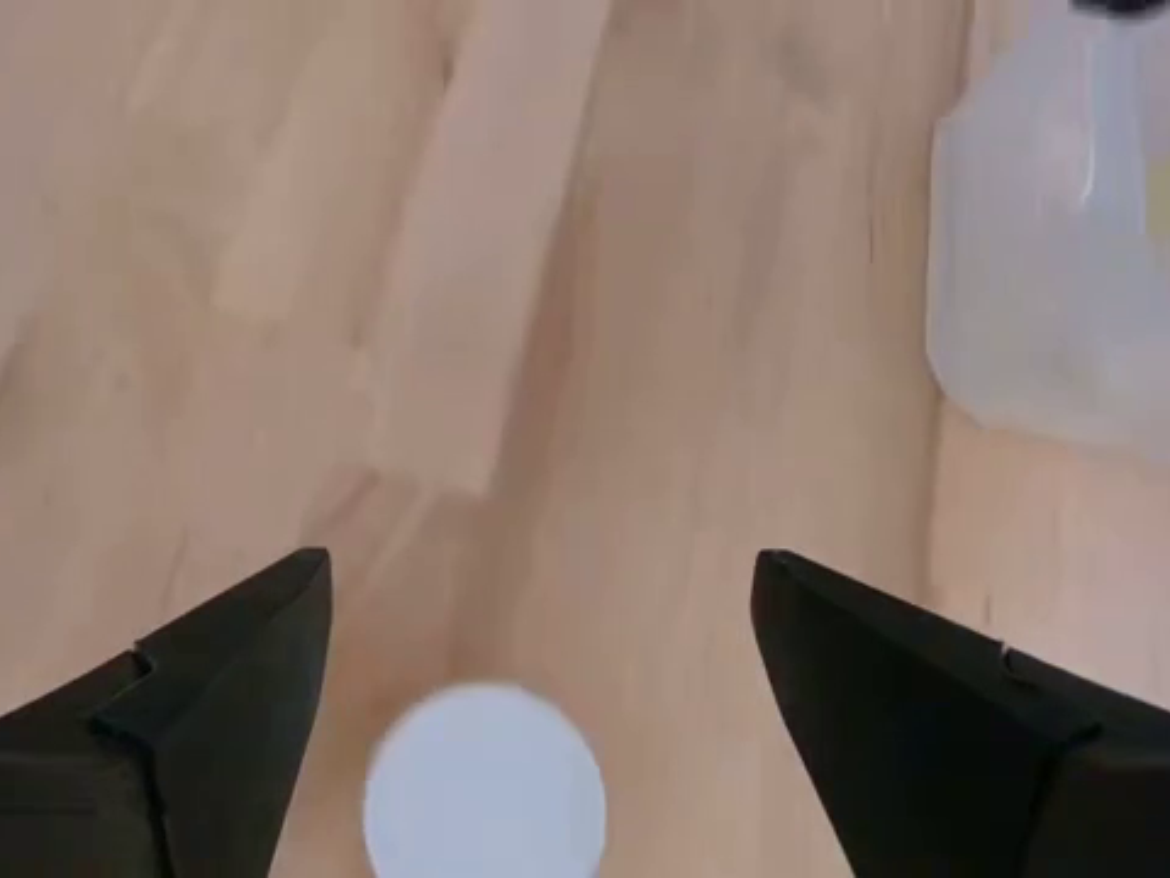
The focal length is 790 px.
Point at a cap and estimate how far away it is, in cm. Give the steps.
Location: (483, 781)
Edge pixels: (366, 780), (600, 780)
Apparent size = 600 − 366 = 234 px
Real size ≈ 4.0 cm
Distance = focal length × real size / apparent size = 790 × 4.0 / 234 = 13.5 cm
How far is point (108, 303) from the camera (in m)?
0.220
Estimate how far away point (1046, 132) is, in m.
0.223
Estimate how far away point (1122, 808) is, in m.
0.053
